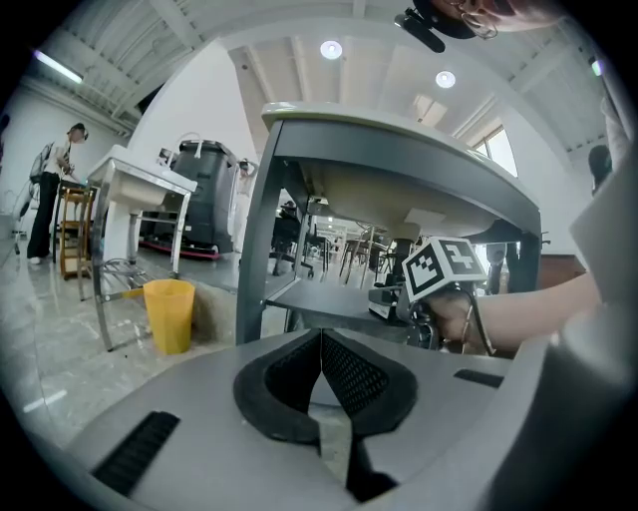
[request] The spot at 322,124 is less than 400 mm from camera, true? (Y/N)
[reply] Y
[request] Is the spot at 314,143 located more distant from the camera compared to the spot at 216,173? (Y/N)
[reply] N
[request] What is the distance between the camera and the spot at 234,267? (in mm) Reply in plain English.
[reply] From the viewpoint of this photo, the spot at 234,267 is 1052 mm away.
[request] What's the distance from my viewpoint to the spot at 260,209? (in mm) Reply in plain English.
[reply] The scene depth at the spot at 260,209 is 203 mm.
[request] The spot at 203,236 is further than the spot at 295,128 by how much? (in mm) Reply in plain English.
[reply] The offset in depth of the spot at 203,236 relative to the spot at 295,128 is 855 mm.
[request] For the log: distance between the spot at 314,143 and the spot at 203,236? (in mm) Reply in plain English.
[reply] Taking depth into account, the spot at 314,143 and the spot at 203,236 are 1268 mm apart.
[request] Measure the straight-line distance from the spot at 216,173 to the spot at 322,124. (in mm) Reply in plain English.
[reply] The segment joining the spot at 216,173 and the spot at 322,124 has a length of 1325 mm.
